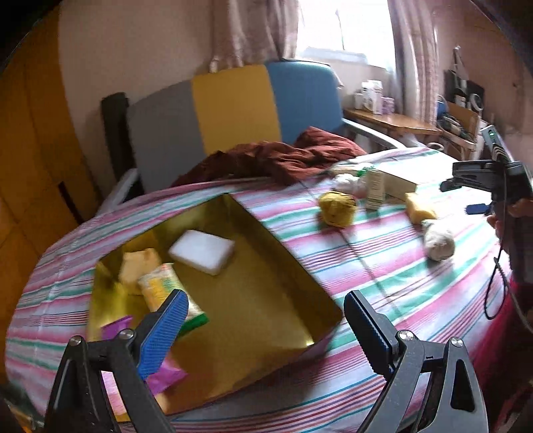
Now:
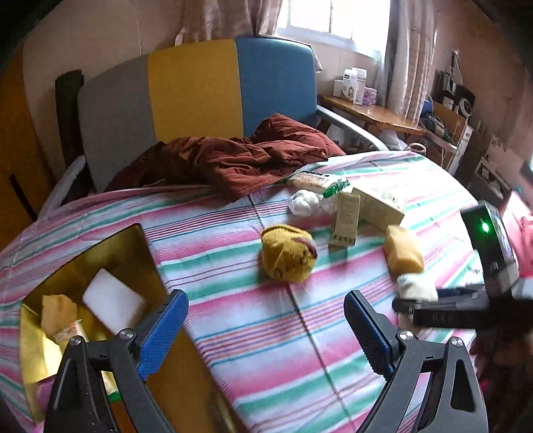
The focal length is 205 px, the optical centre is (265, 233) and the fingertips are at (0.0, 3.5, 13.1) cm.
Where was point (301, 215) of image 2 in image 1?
[343, 189]
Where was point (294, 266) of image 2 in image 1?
[344, 209]
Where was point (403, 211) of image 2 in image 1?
[415, 182]
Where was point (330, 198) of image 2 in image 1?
[362, 177]
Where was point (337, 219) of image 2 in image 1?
[368, 188]
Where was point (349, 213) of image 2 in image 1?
[376, 183]
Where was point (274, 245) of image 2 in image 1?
[328, 200]
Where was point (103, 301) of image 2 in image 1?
[194, 248]
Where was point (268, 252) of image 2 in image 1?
[324, 206]
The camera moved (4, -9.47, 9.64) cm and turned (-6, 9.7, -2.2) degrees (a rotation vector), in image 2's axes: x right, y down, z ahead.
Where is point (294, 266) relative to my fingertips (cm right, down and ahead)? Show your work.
In image 1: (344, 209)
Lens distortion: small
Without the rotation = (344, 209) rotated by (6, -9.7, 2.2) degrees = (308, 191)
Disparity in y = 191 - 266 = -75 px
Pixels from centre = 191 - 233 = -42 px
Depth = (focal length * move down - pixels from centre * move ahead) / disparity = (205 * (-9.47) - (-42) * 9.64) / (-75) = (-1941.35 - (-404.88)) / (-75) = -1536.47 / (-75) = 20.5 cm
Right of the camera = (x - centre x) * depth / focal length = (294 - 265) * 20.5 / 205 = 2.9 cm
Down from the camera = (y - centre y) * depth / focal length = (266 - 233) * 20.5 / 205 = 3.3 cm
From the fingertips = (right, down, depth) - fingertips = (2.9, 3.3, 20.5) - (0.0, 3.5, 13.1) = (2.9, -0.2, 7.4) cm
Would the fingertips close on that exact spot? no
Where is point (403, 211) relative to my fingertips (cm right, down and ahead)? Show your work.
In image 1: (415, 182)
Lens distortion: too large to triangulate
Depth: about 26.8 cm
Right of the camera: about 21.7 cm
Down from the camera: about -3.4 cm
From the fingertips = (right, down, depth) - fingertips = (21.7, -3.4, 26.8) - (0.0, 3.5, 13.1) = (21.7, -6.9, 13.7) cm
Would the fingertips close on that exact spot? no
